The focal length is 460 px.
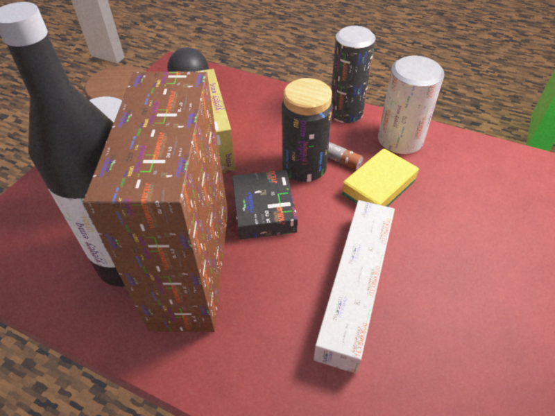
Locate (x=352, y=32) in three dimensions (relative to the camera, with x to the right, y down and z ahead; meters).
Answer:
(0.101, -0.237, 0.617)

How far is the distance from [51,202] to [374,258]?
0.422 metres

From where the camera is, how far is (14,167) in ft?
5.959

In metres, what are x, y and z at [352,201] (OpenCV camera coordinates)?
(0.098, -0.009, 0.596)

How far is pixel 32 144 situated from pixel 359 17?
2.510 metres

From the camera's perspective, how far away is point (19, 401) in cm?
122.7

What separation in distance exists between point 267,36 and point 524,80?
4.249ft

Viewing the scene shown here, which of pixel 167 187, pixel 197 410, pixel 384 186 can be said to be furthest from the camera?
pixel 384 186

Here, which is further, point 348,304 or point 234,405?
point 348,304

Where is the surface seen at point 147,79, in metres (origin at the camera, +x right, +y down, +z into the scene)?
(-0.121, -0.119, 0.423)

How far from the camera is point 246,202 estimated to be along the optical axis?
563 mm

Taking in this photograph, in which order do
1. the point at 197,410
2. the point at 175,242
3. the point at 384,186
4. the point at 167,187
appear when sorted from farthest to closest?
1. the point at 384,186
2. the point at 197,410
3. the point at 175,242
4. the point at 167,187

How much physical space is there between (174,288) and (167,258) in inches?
1.93

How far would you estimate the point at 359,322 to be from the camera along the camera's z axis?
0.448 meters

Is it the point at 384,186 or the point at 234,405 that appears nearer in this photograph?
the point at 234,405

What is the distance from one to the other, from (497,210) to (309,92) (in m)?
0.286

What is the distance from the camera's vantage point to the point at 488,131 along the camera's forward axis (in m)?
1.922

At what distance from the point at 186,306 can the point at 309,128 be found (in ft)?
0.822

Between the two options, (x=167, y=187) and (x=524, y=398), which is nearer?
(x=167, y=187)

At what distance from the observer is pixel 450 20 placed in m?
2.538

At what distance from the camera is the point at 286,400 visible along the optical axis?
1.427 feet

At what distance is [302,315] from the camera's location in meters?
0.492

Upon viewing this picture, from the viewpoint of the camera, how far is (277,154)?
65.9cm
